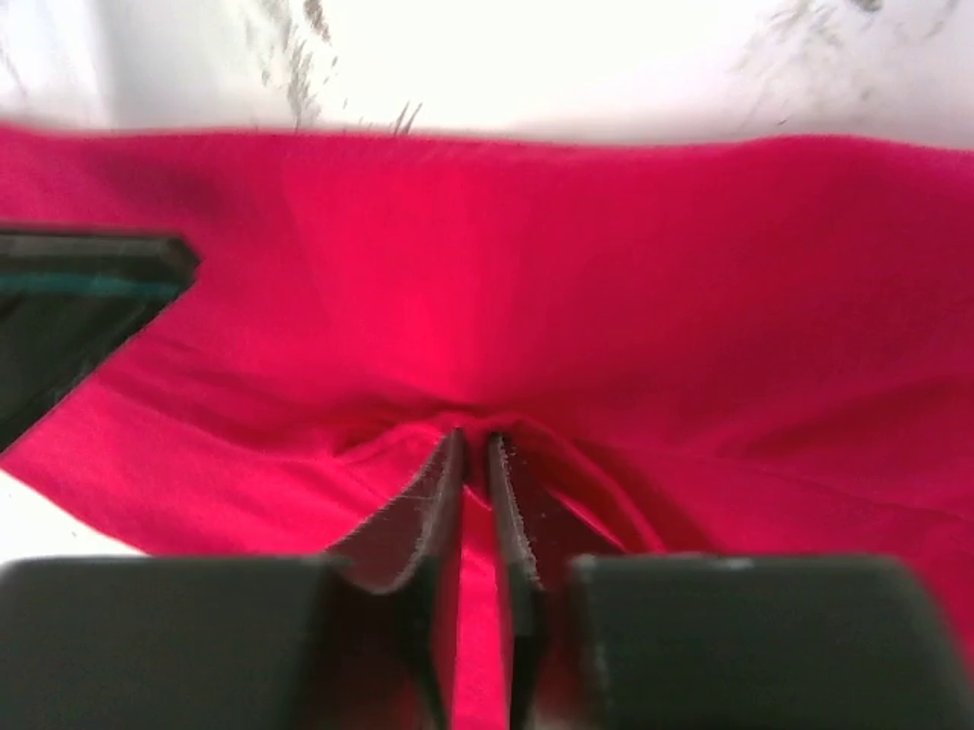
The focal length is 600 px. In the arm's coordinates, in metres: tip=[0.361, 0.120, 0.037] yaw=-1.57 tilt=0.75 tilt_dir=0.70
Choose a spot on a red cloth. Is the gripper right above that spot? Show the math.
Red cloth: at (719, 335)
Spot straight below the gripper: (500, 431)
Gap right in the image: about 0.052 m
Gap up in the image: about 0.034 m
Image right, in the arm's axes = (cos(yaw), sin(yaw)) = (cos(-1.57), sin(-1.57)) = (0.001, -1.000)
Image up, in the arm's axes = (-sin(yaw), cos(yaw)) = (1.000, 0.001)
Move = gap right * image right + gap up * image up = 0.052 * (0.001, -1.000) + 0.034 * (1.000, 0.001) = (0.034, -0.052) m
Target = tip + move = (0.361, 0.120) + (0.034, -0.052) = (0.395, 0.068) m
Length of the move = sqrt(0.034^2 + (-0.052)^2) = 0.062 m
Lined up (within 0.02 m)? 0.062 >= 0.02, so no
